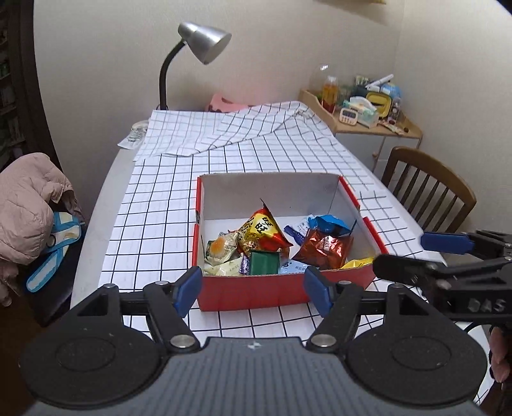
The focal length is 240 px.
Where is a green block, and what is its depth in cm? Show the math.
Pixel: (264, 262)
Edge pixels: (249, 262), (280, 265)
Size in pixels = sqrt((280 - 249)^2 + (265 - 262)^2) = 31 px
Physical size: about 5.2 cm
Distance = focal length * physical size / size in pixels = 240 * 5.2 / 31 = 40.3 cm
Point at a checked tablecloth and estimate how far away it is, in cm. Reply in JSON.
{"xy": [160, 205], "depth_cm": 51.4}
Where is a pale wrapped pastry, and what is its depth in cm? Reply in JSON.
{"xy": [219, 248], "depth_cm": 39.9}
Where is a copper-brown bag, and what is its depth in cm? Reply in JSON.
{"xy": [323, 248], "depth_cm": 38.3}
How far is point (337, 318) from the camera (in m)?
0.071
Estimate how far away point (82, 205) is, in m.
1.140
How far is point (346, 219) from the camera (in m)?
0.440
